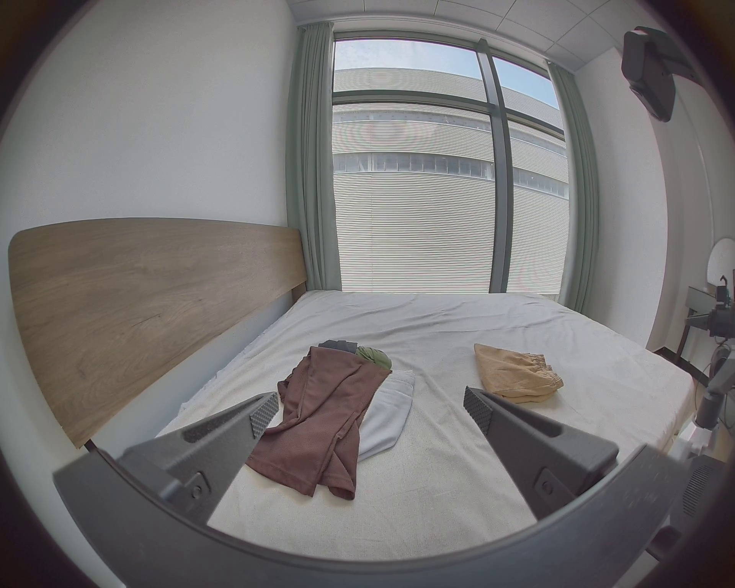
1. does pixel (464, 441) sit further than 15 centimetres away from the lens
yes
2. Estimate the distance that separates pixel (334, 431) and pixel (464, 441).
around 27.6 centimetres
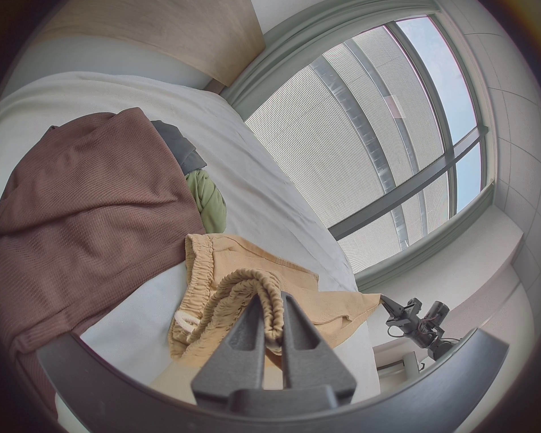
3. does pixel (155, 196) sit further than 10 centimetres away from the lens
yes
4. Estimate the distance that separates pixel (162, 202) and pixel (155, 196).
around 1.2 centimetres
